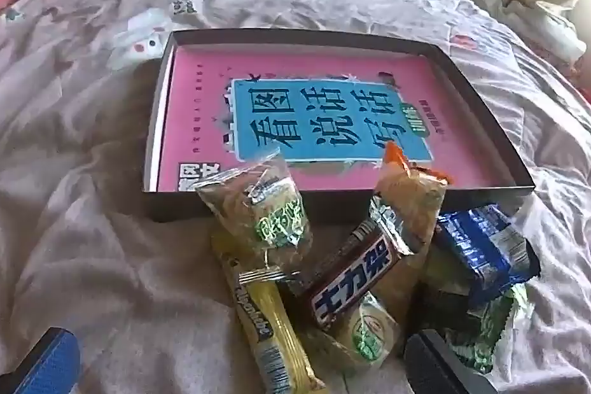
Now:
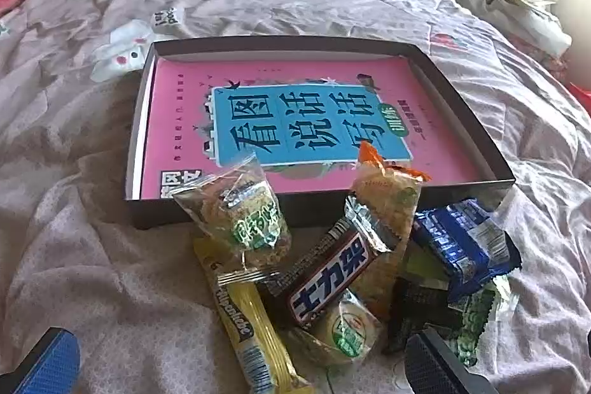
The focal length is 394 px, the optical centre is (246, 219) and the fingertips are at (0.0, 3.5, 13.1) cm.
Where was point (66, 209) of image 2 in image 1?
[80, 199]
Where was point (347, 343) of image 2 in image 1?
[367, 346]
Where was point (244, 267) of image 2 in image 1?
[266, 265]
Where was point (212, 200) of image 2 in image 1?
[235, 195]
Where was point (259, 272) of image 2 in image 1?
[280, 271]
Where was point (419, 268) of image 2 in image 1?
[439, 272]
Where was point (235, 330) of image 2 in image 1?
[254, 330]
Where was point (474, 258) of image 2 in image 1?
[495, 264]
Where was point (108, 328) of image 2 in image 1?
[121, 324]
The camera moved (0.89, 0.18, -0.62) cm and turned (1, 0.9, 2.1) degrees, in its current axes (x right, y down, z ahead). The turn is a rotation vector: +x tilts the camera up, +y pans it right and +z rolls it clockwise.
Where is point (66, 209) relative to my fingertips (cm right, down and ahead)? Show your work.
Same point in image 1: (80, 199)
Lens distortion: too large to triangulate
Depth by eye ≈ 24.6 cm
Right of the camera ≈ -12.1 cm
Down from the camera ≈ -0.7 cm
Offset = (right, down, depth) − fingertips = (-12.1, -0.7, 24.6) − (0.0, 3.5, 13.1) = (-12.1, -4.2, 11.5) cm
Between the fingers? no
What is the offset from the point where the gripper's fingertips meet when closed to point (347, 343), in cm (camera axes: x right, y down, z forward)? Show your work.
Same point in image 1: (367, 346)
Lens distortion: too large to triangulate
Depth by eye ≈ 20.5 cm
Right of the camera ≈ 5.6 cm
Down from the camera ≈ 6.8 cm
Offset = (right, down, depth) − fingertips = (5.6, 6.8, 20.5) − (0.0, 3.5, 13.1) = (5.6, 3.3, 7.4) cm
Between the fingers? no
